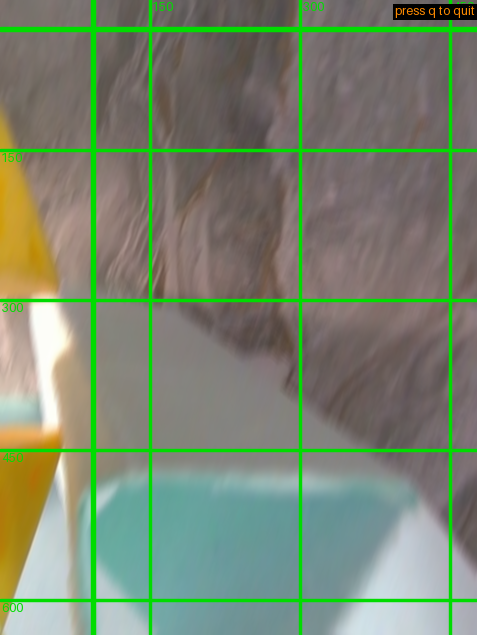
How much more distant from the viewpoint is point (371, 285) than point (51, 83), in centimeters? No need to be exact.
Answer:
5
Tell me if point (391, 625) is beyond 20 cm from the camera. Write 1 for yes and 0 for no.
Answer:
0
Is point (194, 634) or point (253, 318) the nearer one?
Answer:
point (194, 634)
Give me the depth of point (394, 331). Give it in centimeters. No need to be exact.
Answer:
19
